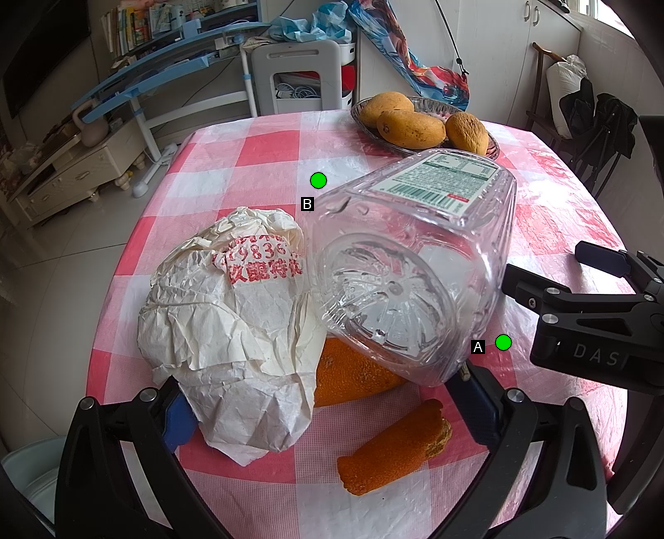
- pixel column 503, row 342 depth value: 11 cm
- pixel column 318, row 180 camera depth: 18 cm
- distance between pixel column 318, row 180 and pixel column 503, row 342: 16 cm
